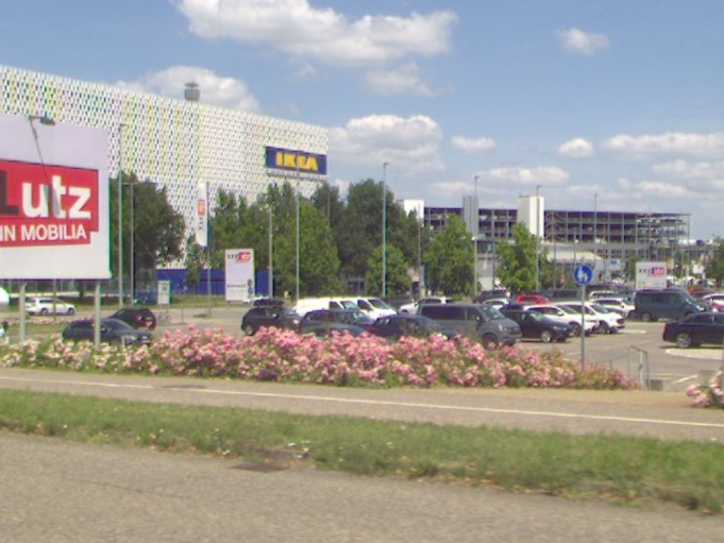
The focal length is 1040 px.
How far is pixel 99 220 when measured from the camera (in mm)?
30622

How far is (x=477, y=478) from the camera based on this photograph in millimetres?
8564

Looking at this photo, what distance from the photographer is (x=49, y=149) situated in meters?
29.2

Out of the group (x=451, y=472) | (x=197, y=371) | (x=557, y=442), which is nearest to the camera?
(x=451, y=472)

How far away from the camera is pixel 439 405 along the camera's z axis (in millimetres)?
13027

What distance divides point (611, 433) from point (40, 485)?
527 cm

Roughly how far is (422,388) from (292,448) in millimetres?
6545

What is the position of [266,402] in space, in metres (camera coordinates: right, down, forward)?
(-1.21, 1.60, 13.27)

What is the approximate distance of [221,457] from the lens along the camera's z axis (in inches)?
395

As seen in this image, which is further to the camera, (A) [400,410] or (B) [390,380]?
(B) [390,380]

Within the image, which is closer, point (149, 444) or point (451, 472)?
point (451, 472)

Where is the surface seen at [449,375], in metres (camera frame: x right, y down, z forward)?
(1.41, 1.62, 16.78)

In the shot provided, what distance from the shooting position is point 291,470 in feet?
30.5

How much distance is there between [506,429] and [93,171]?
2263 centimetres

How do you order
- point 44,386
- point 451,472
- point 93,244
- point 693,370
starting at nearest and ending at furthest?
point 451,472 < point 44,386 < point 93,244 < point 693,370

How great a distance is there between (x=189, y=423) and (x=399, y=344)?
9206 mm

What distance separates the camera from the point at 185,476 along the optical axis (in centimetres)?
904

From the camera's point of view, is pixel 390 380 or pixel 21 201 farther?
pixel 21 201

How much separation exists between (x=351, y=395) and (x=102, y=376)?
5405 millimetres

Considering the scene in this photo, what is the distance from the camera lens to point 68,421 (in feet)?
38.1

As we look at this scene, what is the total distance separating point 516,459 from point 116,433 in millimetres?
4579

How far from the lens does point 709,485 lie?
7.67 m

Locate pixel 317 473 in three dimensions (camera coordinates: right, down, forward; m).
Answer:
(-0.39, 1.71, 9.19)
